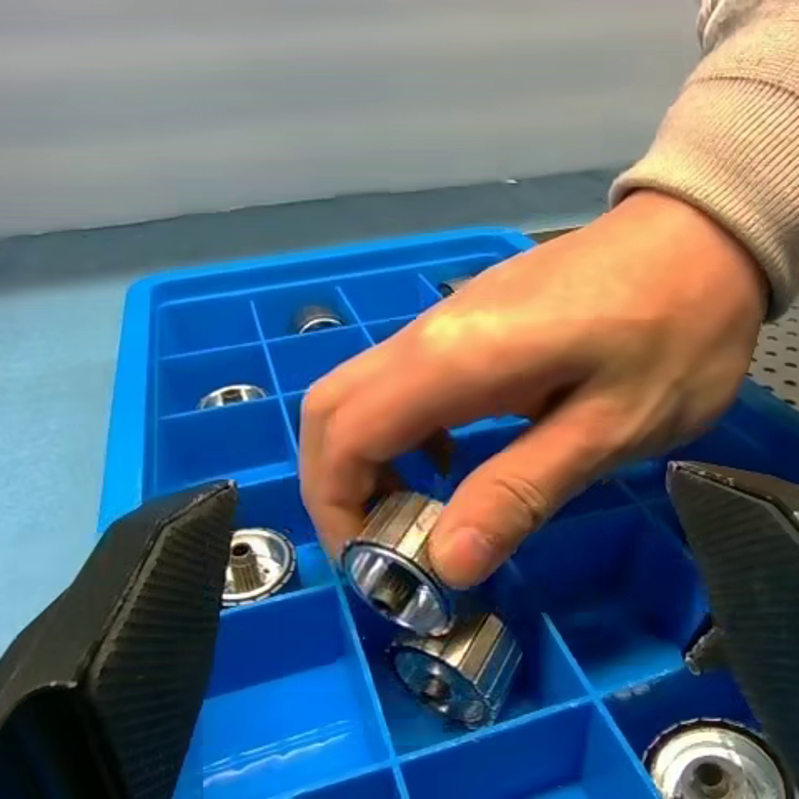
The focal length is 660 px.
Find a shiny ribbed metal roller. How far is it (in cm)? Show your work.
Position in the image: (387, 566)
Edge pixels: (387, 496), (403, 627)
Apparent size = √((403 − 387)² + (627 − 496)²) = 132 px
Real size ≈ 3.6 cm
Distance from the camera = focal length × real size ÷ apparent size = 660 × 3.6 ÷ 132 = 18.0 cm
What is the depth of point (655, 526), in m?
0.205
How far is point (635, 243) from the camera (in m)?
0.165
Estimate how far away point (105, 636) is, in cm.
6.5
